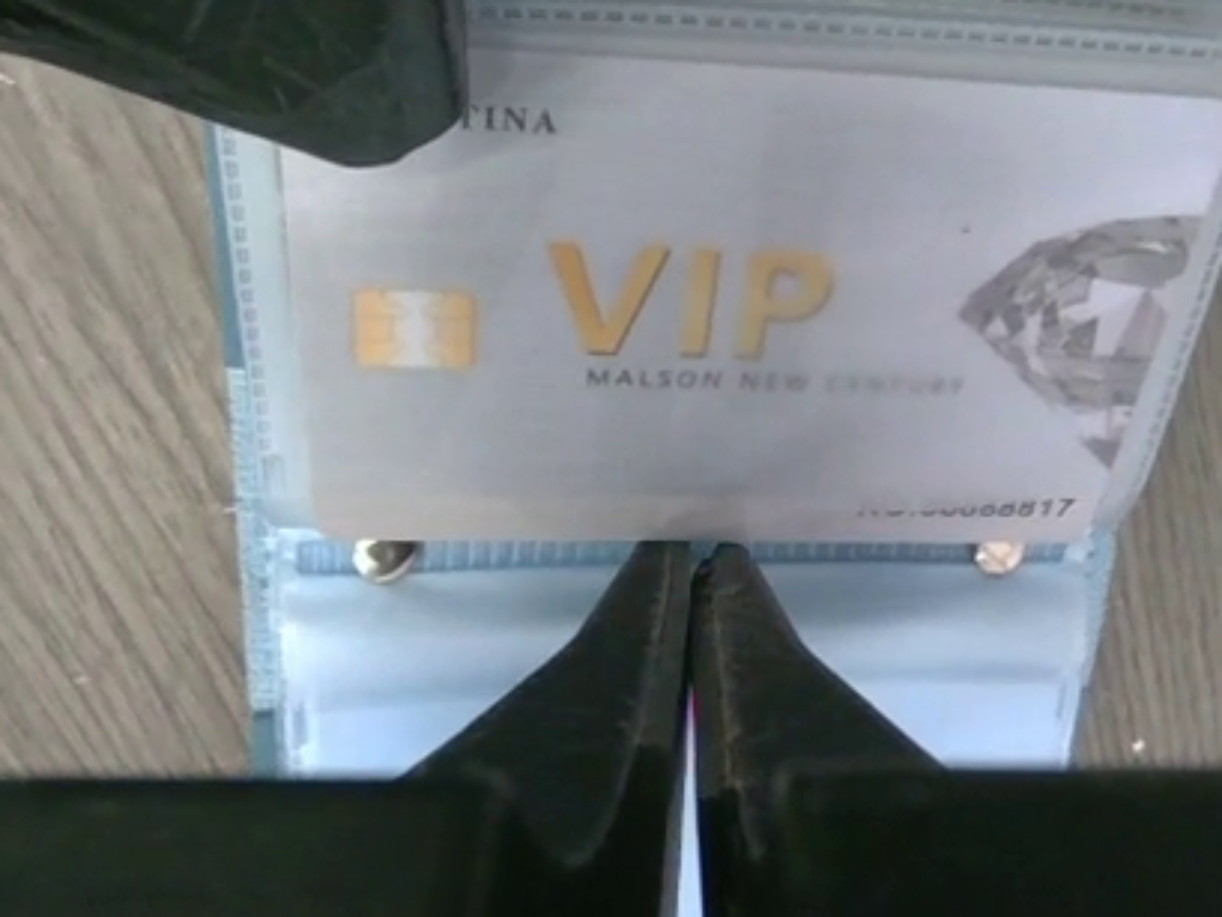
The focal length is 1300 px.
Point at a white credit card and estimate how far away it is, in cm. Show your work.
Position in the image: (739, 303)
Edges: (292, 289), (1200, 301)
Apparent size = sqrt((1200 - 292)^2 + (301 - 289)^2) = 908 px
Real size ≈ 8.7 cm
Distance = focal length * real size / apparent size = 1300 * 8.7 / 908 = 12.5 cm
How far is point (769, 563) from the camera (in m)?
0.145
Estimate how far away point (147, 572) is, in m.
0.147
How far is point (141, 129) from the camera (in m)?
0.127
